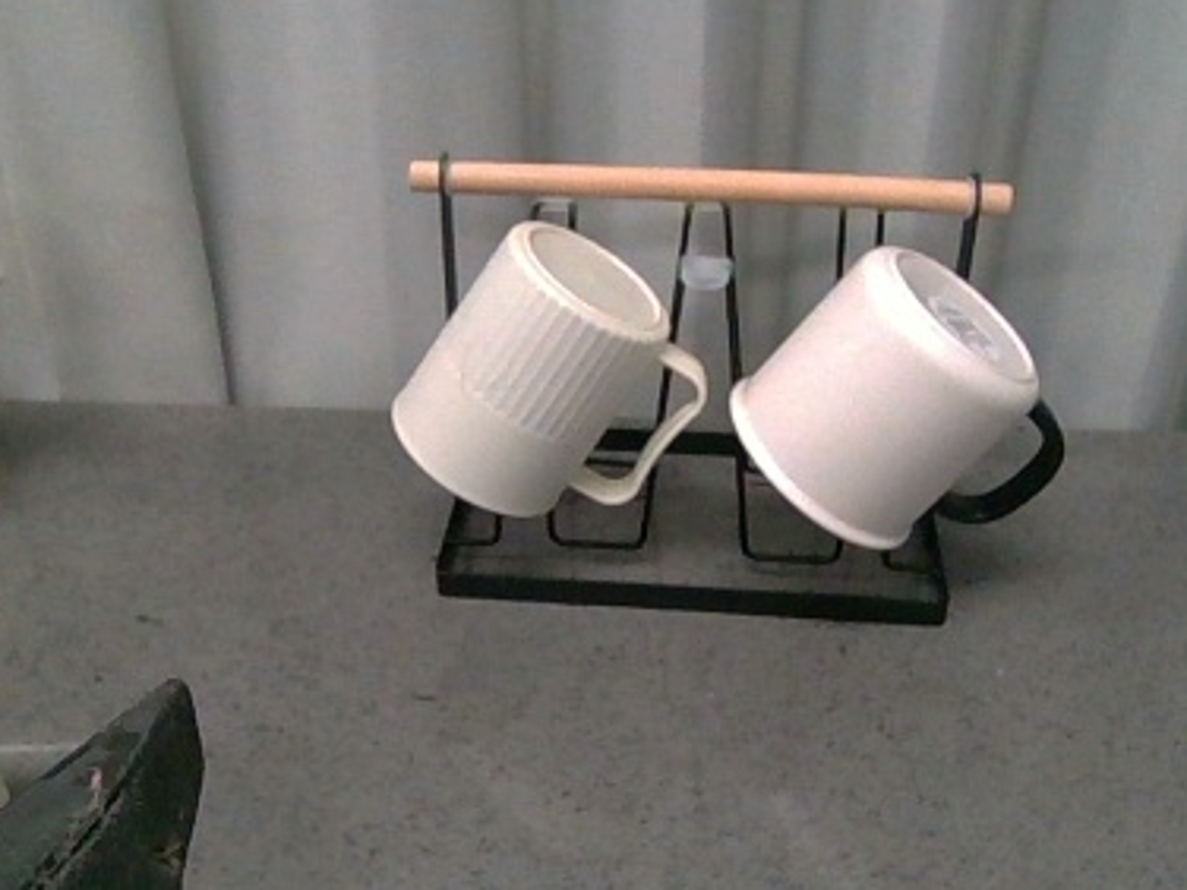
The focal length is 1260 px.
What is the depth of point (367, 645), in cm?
53.2
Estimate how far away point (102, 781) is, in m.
0.083
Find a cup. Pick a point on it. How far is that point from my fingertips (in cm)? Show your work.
Where the fingertips would meet: pixel (689, 714), depth: about 10.0 cm
Cup: pixel (557, 336), depth: about 47.3 cm
Ahead = object depth - fingertip depth = 47.3 - 10.0 = 37.3 cm
Right of the fingertips: about -2.0 cm
Down from the fingertips: about -5.8 cm
Distance = sqrt(ahead^2 + right^2 + down^2) = sqrt(37.3^2 + (-2.0)^2 + (-5.8)^2) = 37.8 cm
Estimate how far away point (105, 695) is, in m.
0.506
